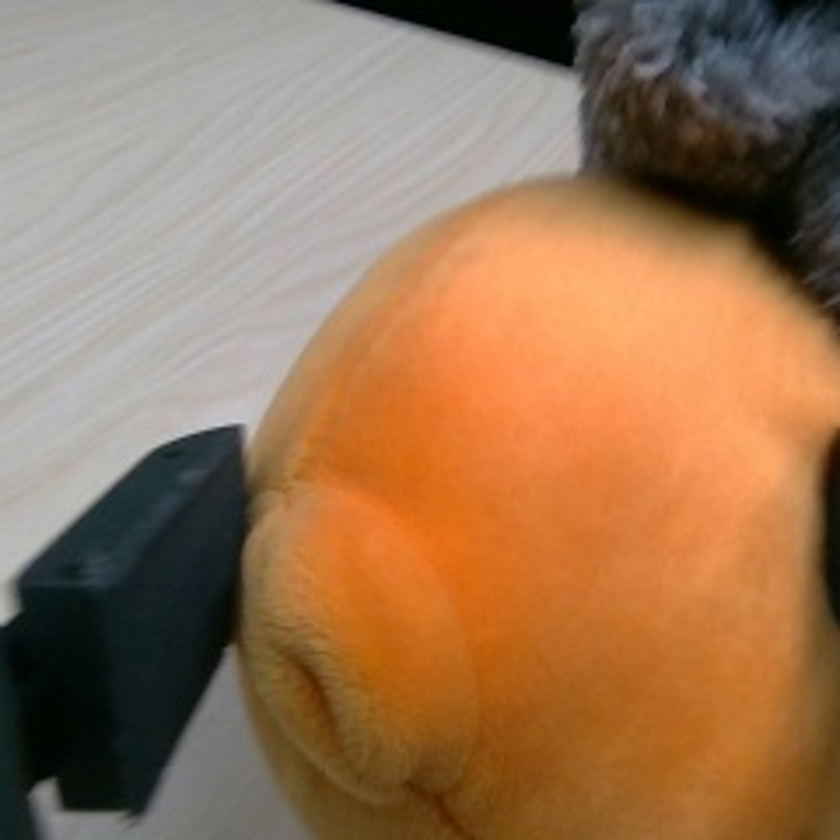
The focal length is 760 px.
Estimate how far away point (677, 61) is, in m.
0.097
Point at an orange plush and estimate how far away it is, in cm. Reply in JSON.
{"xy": [554, 659], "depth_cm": 8.0}
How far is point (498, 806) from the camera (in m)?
0.090
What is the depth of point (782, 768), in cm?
8.3
